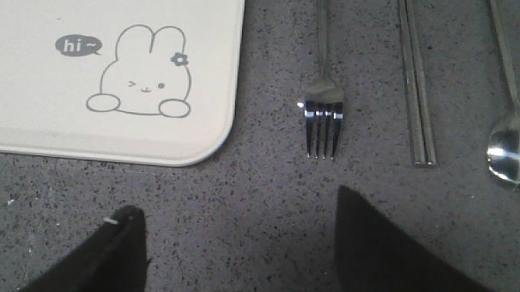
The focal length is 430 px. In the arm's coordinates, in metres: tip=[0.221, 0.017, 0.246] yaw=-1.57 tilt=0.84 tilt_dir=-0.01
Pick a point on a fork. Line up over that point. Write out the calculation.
Fork: pixel (324, 94)
Going straight down, the gripper lands at: (245, 290)
Offset right in the image ≈ 0.054 m
Offset up in the image ≈ 0.116 m
Image right, in the arm's axes = (cos(yaw), sin(yaw)) = (cos(-1.57), sin(-1.57)) = (0.001, -1.000)
Image up, in the arm's axes = (-sin(yaw), cos(yaw)) = (1.000, 0.001)
Move = offset right * image right + offset up * image up = 0.054 * (0.001, -1.000) + 0.116 * (1.000, 0.001) = (0.116, -0.054) m
New position = tip + move = (0.221, 0.017) + (0.116, -0.054) = (0.337, -0.037) m
Distance to move = sqrt(0.116^2 + (-0.054)^2) = 0.128 m
Lined up before moving (within 0.02 m)? 0.128 >= 0.02, so no
